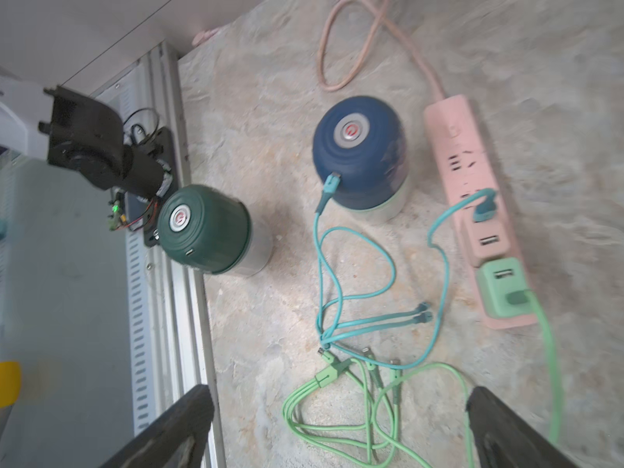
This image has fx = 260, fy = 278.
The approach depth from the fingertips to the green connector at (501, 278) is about 10.9 centimetres.
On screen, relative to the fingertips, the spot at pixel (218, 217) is higher.
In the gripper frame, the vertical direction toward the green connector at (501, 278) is down.
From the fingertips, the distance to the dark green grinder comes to 22.3 centimetres.
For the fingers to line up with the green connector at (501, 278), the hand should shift 12.5 centimetres to the right.
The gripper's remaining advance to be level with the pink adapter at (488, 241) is 12.6 centimetres.
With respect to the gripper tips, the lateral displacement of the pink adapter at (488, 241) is 11.7 centimetres to the right.
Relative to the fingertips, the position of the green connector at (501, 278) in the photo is higher.
